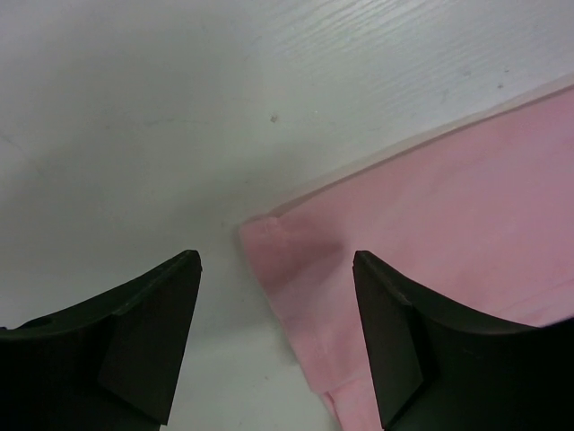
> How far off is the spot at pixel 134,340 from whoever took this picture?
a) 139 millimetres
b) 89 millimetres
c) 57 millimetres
b) 89 millimetres
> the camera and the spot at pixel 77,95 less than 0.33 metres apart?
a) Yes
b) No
a) Yes
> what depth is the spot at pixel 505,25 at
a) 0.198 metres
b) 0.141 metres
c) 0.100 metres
b) 0.141 metres
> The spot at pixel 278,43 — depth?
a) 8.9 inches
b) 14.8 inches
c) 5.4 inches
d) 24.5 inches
c) 5.4 inches
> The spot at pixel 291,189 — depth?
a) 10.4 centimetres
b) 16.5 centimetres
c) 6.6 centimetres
b) 16.5 centimetres
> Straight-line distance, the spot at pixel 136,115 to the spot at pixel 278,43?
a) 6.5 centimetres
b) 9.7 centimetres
a) 6.5 centimetres
